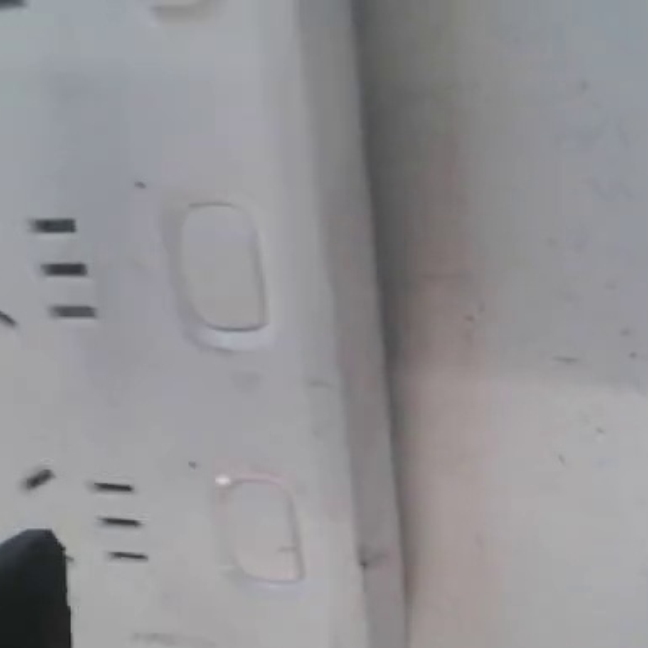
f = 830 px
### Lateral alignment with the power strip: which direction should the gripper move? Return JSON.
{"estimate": "left"}

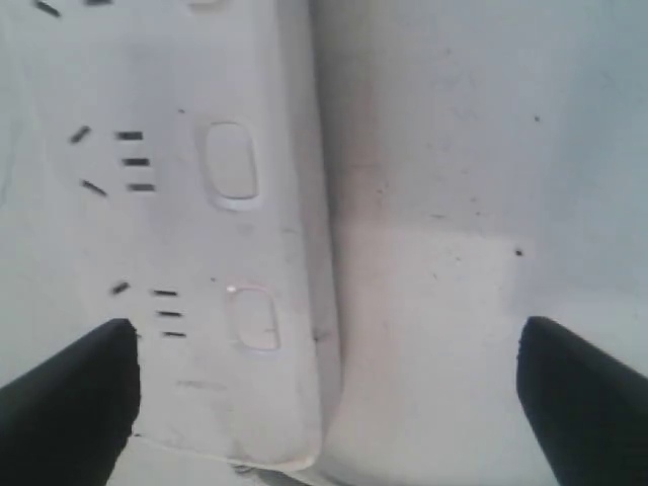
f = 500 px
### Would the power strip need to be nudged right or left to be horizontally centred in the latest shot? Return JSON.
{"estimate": "right"}

